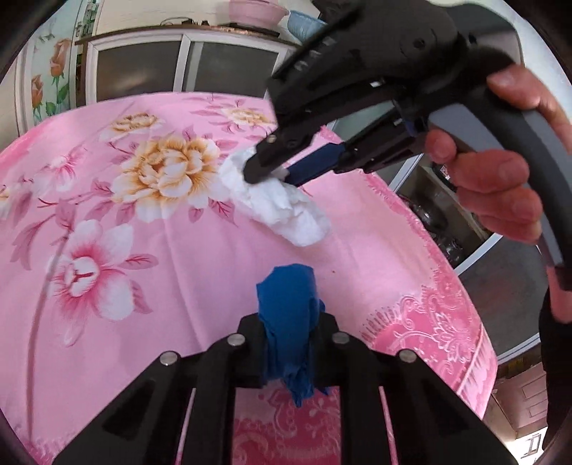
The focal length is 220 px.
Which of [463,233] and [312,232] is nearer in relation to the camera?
[312,232]

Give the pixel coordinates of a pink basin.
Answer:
[257, 9]

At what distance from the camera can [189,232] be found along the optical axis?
0.531 feet

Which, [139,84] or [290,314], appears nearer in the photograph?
[290,314]

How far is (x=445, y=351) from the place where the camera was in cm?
16.6

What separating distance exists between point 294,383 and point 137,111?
0.415 m

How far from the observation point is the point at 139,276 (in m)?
0.125

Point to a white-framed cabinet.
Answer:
(178,64)

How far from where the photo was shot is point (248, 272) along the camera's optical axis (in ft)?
0.521

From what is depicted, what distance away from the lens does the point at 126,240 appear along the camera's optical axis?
0.137 m

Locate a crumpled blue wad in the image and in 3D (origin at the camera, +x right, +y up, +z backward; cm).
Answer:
[289, 315], at (0.2, -3.0, -8.8)

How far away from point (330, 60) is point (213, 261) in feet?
0.467

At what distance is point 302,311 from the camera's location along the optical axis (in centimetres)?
9.0

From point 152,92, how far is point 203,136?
0.796 metres

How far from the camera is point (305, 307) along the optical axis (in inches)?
3.58

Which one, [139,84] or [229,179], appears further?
[139,84]

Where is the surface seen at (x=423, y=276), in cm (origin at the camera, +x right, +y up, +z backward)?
(16.6, -4.0, -22.8)

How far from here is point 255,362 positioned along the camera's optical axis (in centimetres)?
6.9

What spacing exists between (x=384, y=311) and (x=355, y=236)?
0.087m

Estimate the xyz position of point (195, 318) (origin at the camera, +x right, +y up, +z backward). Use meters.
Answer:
(-0.056, -0.047, -0.123)
